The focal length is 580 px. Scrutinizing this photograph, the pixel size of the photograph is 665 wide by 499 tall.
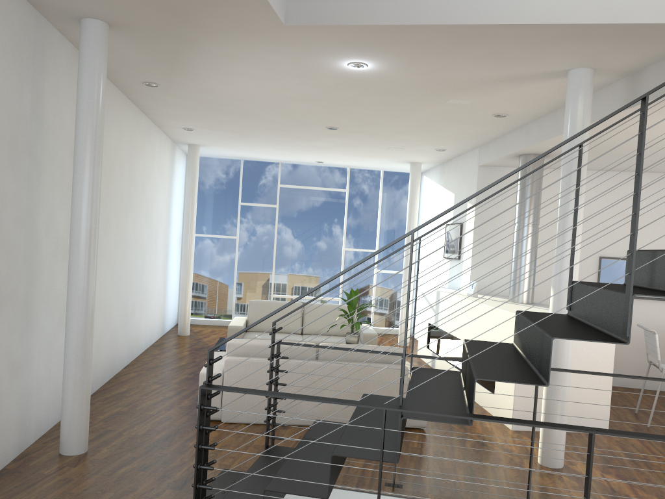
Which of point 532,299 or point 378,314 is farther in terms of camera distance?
point 378,314

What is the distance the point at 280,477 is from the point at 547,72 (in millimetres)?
2853

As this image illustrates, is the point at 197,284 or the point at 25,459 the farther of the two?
the point at 197,284

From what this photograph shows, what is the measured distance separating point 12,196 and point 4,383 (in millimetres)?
950

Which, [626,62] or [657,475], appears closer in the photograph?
[626,62]

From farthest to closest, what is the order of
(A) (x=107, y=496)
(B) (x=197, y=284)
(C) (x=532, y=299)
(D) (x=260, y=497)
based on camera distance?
(B) (x=197, y=284)
(C) (x=532, y=299)
(A) (x=107, y=496)
(D) (x=260, y=497)

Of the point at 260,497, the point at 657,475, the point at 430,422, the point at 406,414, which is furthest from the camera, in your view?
the point at 430,422

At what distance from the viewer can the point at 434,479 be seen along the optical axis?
10.5ft

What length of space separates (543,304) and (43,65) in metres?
4.36

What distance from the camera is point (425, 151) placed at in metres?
6.59

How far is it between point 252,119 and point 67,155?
216 cm

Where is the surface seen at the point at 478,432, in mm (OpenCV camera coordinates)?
(1037, 1193, 4096)

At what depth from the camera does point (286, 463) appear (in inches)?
95.4

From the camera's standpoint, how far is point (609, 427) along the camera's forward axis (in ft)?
14.6

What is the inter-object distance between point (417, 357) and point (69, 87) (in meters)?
2.68

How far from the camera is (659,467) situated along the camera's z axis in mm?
3621

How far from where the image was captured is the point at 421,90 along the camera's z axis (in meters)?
4.11

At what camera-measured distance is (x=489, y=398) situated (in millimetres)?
4645

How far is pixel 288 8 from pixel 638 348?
194 inches

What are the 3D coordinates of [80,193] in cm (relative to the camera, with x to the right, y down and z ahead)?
(-138, -39, 315)

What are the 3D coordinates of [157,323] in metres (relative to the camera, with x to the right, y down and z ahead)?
(-2.07, 0.70, 6.81)

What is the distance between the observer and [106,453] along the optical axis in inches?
129

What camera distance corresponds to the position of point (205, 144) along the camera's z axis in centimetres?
714
